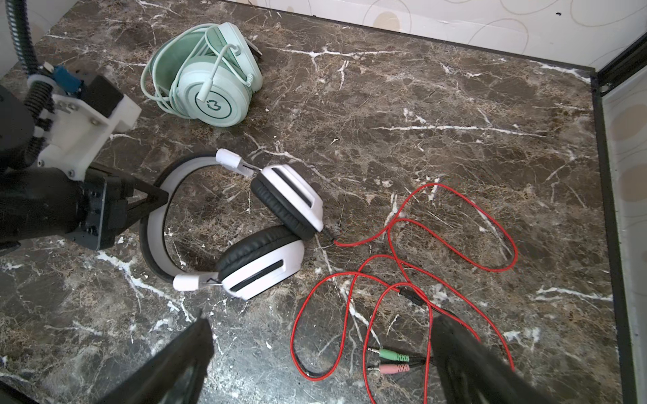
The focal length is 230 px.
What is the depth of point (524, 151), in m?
0.36
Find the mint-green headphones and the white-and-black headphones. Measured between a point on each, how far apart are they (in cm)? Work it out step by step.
Mint-green headphones: at (201, 91), depth ≈ 27.4 cm
White-and-black headphones: at (264, 258), depth ≈ 21.2 cm
Offset in the image plane ≈ 19.7 cm
Depth offset = 27.4 - 21.2 = 6.2 cm
Total distance = √(offset in the image plane² + depth offset²) = √(19.7² + 6.2²) = 20.7 cm
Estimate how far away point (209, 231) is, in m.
0.34
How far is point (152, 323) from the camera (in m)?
0.30
